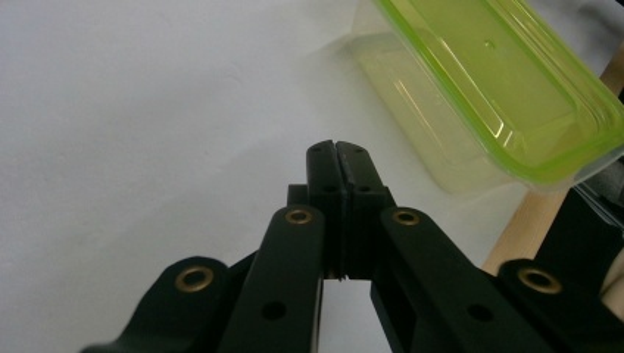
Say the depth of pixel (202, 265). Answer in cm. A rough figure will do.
Approx. 6 cm.
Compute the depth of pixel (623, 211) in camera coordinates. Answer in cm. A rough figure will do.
Approx. 119 cm.
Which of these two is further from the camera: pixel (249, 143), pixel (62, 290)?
Pixel (249, 143).
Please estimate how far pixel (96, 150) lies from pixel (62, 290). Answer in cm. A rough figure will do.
Approx. 6 cm.
